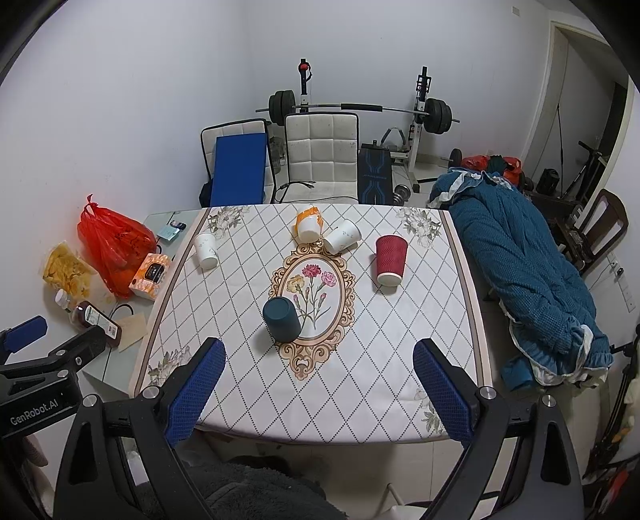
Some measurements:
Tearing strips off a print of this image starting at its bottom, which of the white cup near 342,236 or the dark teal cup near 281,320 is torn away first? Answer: the dark teal cup
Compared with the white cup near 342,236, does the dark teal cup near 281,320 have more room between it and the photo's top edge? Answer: yes
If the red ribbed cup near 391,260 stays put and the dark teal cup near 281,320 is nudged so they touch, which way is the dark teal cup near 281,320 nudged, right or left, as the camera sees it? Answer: right
